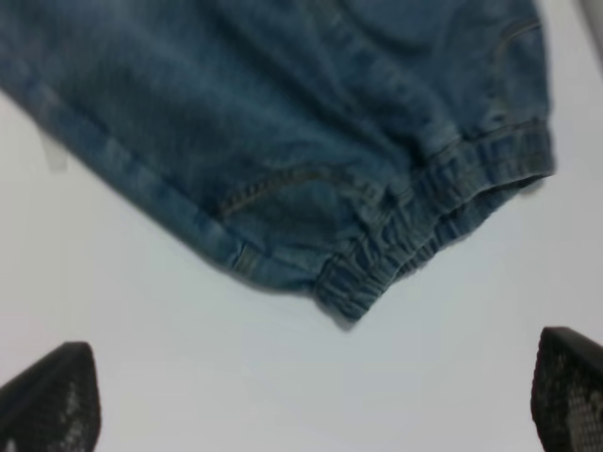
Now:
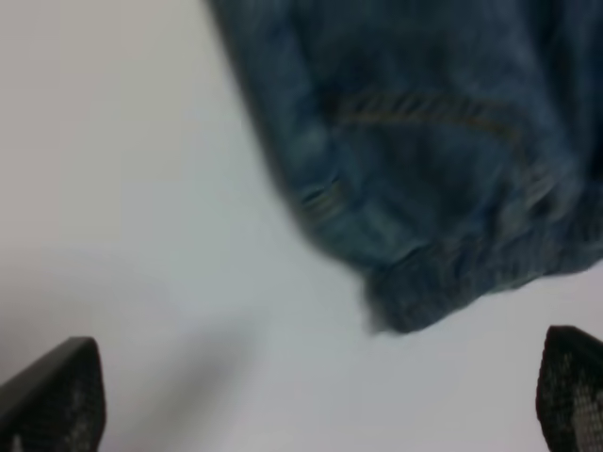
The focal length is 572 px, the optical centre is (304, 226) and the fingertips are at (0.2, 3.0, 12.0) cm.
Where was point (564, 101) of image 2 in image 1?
[358, 138]
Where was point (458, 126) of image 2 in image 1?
[288, 185]
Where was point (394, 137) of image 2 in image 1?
[261, 207]
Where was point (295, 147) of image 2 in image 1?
[208, 240]
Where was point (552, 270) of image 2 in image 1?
[446, 235]
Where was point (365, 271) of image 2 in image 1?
[304, 291]
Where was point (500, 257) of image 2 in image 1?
[385, 243]
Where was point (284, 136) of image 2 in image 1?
[197, 237]
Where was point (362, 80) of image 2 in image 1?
[221, 190]
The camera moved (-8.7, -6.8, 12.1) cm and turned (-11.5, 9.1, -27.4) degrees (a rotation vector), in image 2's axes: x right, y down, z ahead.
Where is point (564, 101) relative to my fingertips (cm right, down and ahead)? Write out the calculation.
Match in image 1: (358, 138)
Lens distortion: small
With the camera's turn undone = (358, 138) rotated by (11.5, -9.1, 27.4) degrees = (334, 36)
Shift in x = 334 - 564 = -230 px
Pixels from centre = 334 - 304 = 30 px
Depth = (focal length * move right - pixels from centre * move ahead) / shift = (572 * (-8.7) - 30 * 12.1) / (-230) = (-4976.4 - 363) / (-230) = -5339.4 / (-230) = 23.2 cm
Right of the camera: about 10.4 cm
Down from the camera: about -5.0 cm
From the fingertips = (right, down, depth) - fingertips = (10.4, -5.0, 23.2) - (0.2, 3.0, 12.0) = (10.2, -8.0, 11.2) cm
Is that point where the fingertips would close? no
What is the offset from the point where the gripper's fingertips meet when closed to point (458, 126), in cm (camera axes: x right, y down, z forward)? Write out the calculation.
Match in image 1: (288, 185)
Lens distortion: small
With the camera's turn undone = (288, 185) rotated by (11.5, -9.1, 27.4) degrees = (247, 44)
Shift in x = 247 - 458 = -211 px
Pixels from centre = 247 - 304 = -57 px
Depth = (focal length * move right - pixels from centre * move ahead) / shift = (572 * (-8.7) - (-57) * 12.1) / (-211) = (-4976.4 - (-689.7)) / (-211) = -4286.7 / (-211) = 20.3 cm
Right of the camera = (x - centre x) * depth / focal length = (458 - 304) * 20.3 / 572 = 5.5 cm
Down from the camera = (y - centre y) * depth / focal length = (126 - 226) * 20.3 / 572 = -3.5 cm
From the fingertips = (right, down, depth) - fingertips = (5.5, -3.5, 20.3) - (0.2, 3.0, 12.0) = (5.3, -6.5, 8.3) cm
Is that point where the fingertips would close? no
